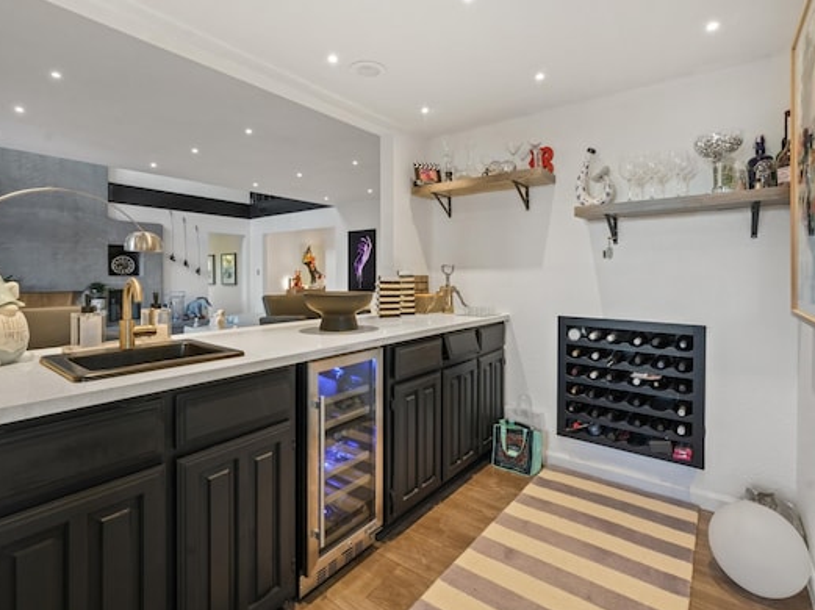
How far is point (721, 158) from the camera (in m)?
2.119
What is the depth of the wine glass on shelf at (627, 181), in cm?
235.4
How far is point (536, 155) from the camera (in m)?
2.707
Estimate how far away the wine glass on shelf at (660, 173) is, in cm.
224.6
